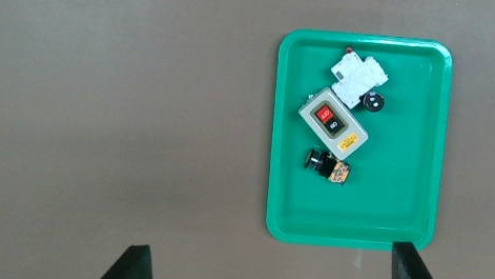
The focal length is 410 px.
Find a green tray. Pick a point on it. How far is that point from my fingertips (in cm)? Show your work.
Where the fingertips would meet: at (274, 251), depth ~ 16.4 cm
Green tray: at (386, 202), depth ~ 65.4 cm
Forward = object depth - fingertip depth = 65.4 - 16.4 = 49.0 cm
Right of the fingertips ~ 14.9 cm
Down from the fingertips ~ 10.7 cm
Distance = sqrt(forward**2 + right**2 + down**2) = sqrt(49.0**2 + 14.9**2 + 10.7**2) = 52.3 cm
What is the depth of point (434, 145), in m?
0.624
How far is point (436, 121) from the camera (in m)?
0.621
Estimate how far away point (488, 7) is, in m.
0.630
